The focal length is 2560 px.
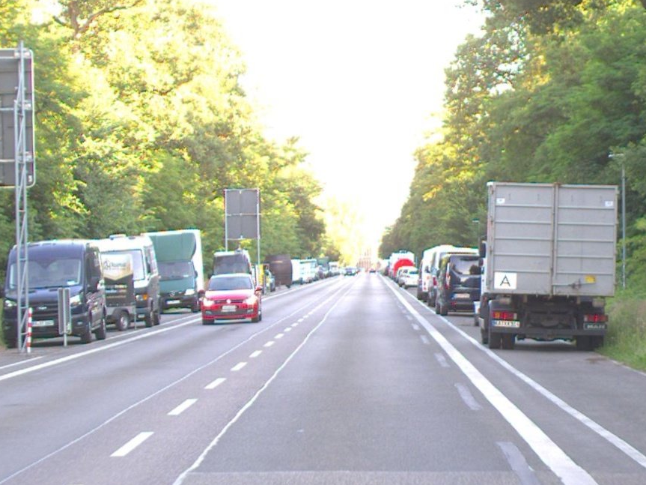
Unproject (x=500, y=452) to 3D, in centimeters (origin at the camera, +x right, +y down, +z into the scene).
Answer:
(147, 173, 2126)

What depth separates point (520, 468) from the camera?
1991cm

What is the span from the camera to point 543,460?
2077 cm

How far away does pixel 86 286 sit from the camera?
187 ft

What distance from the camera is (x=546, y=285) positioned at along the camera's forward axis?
156 feet

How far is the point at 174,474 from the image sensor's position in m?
19.5

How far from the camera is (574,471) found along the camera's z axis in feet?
64.2

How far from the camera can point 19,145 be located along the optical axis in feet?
180

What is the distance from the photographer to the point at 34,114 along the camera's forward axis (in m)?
55.0

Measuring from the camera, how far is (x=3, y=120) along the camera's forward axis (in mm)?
54756
